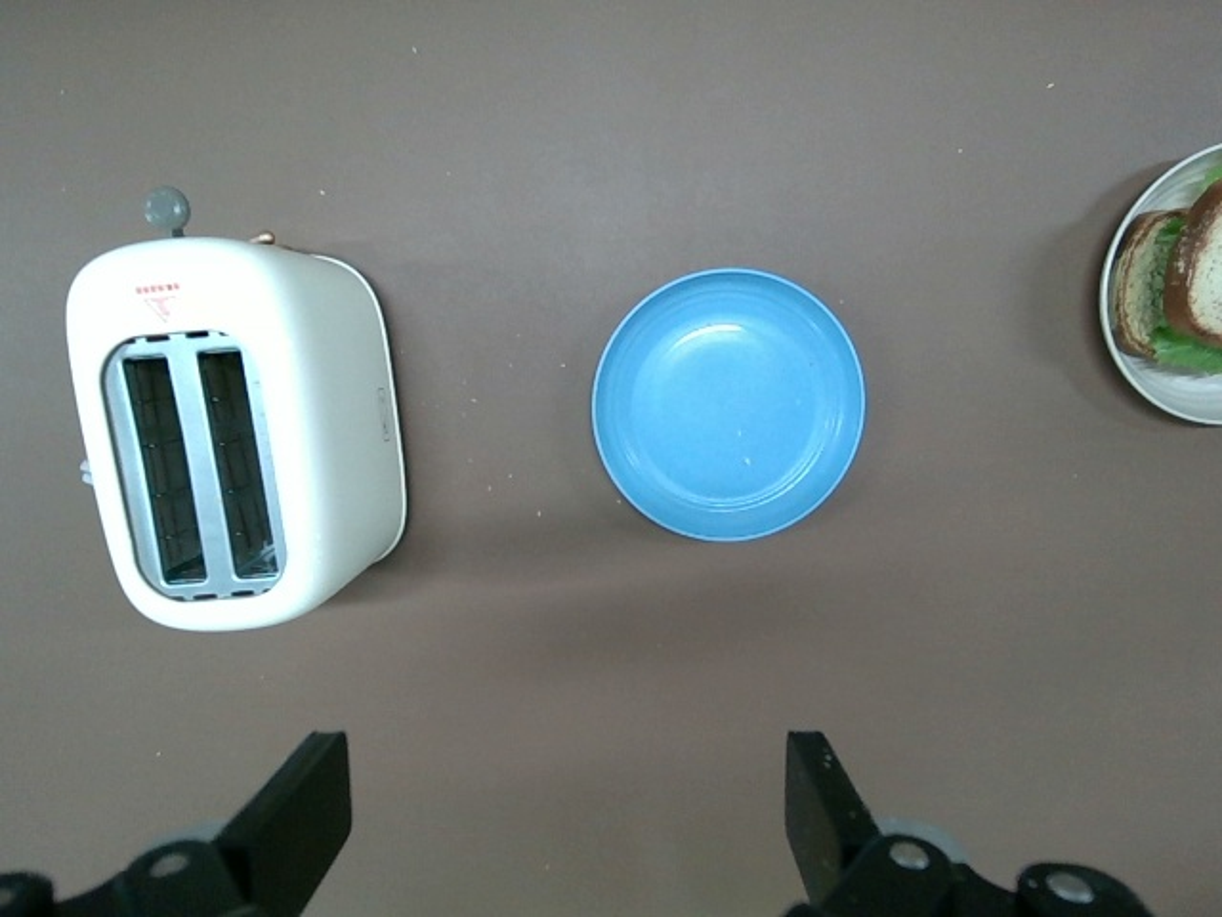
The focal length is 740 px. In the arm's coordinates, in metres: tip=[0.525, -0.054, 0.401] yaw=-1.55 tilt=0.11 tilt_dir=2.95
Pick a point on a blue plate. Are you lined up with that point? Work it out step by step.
Blue plate: at (728, 381)
Spot straight below the gripper: (615, 448)
Gap right in the picture ≈ 0.085 m
Gap up in the picture ≈ 0.047 m
Picture right, in the arm's axes = (cos(yaw), sin(yaw)) = (cos(-1.55), sin(-1.55)) = (0.021, -1.000)
Picture up, in the arm's axes = (-sin(yaw), cos(yaw)) = (1.000, 0.021)
Move = gap right · picture right + gap up · picture up = 0.085 · (0.021, -1.000) + 0.047 · (1.000, 0.021) = (0.049, -0.084) m
New position = tip + move = (0.525, -0.054) + (0.049, -0.084) = (0.574, -0.138) m
Length of the move = √(0.049² + (-0.084)²) = 0.097 m
Lined up (within 0.02 m)? 0.097 ≥ 0.02, so no
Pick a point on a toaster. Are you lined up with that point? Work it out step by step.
Toaster: at (231, 362)
Spot straight below the gripper: (615, 448)
Gap right in the picture ≈ -0.212 m
Gap up in the picture ≈ 0.074 m
Picture right, in the arm's axes = (cos(yaw), sin(yaw)) = (cos(-1.55), sin(-1.55)) = (0.021, -1.000)
Picture up, in the arm's axes = (-sin(yaw), cos(yaw)) = (1.000, 0.021)
Move = gap right · picture right + gap up · picture up = -0.212 · (0.021, -1.000) + 0.074 · (1.000, 0.021) = (0.070, 0.214) m
New position = tip + move = (0.525, -0.054) + (0.070, 0.214) = (0.595, 0.160) m
Length of the move = √(0.070² + 0.214²) = 0.225 m
Lined up (within 0.02 m)? 0.225 ≥ 0.02, so no
